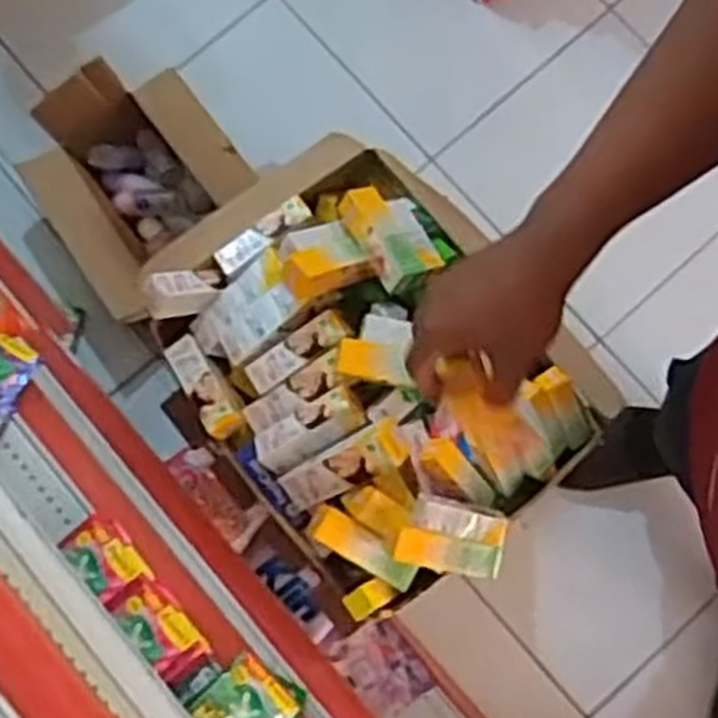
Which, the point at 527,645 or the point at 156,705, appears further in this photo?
the point at 527,645

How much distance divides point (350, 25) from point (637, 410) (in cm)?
78.6

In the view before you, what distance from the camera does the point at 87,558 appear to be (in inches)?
34.65

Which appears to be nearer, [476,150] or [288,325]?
[288,325]

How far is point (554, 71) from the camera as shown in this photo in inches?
63.42

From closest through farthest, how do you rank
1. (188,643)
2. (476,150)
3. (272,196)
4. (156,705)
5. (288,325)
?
1. (156,705)
2. (188,643)
3. (288,325)
4. (272,196)
5. (476,150)

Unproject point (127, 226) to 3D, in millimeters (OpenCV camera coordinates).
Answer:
(-352, -203, 1565)

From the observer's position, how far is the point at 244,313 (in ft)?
3.260

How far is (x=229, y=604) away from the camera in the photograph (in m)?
1.092

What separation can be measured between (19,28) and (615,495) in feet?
4.171

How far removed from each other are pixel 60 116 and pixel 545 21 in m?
0.776

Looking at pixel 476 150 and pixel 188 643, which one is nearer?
pixel 188 643

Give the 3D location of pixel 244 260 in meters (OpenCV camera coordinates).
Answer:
(-0.114, -0.100, 1.024)

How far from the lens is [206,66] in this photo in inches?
64.75

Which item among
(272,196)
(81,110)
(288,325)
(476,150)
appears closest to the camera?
(288,325)

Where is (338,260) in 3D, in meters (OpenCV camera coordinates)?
(-0.019, -0.092, 0.943)

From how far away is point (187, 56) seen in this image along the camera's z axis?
164.9 cm

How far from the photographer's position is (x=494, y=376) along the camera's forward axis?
0.656 metres

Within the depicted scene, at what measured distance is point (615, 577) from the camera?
4.948 feet

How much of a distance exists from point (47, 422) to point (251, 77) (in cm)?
88.2

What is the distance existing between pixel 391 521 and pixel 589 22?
3.444ft

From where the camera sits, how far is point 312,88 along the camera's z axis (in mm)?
1635

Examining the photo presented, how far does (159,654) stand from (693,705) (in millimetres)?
918
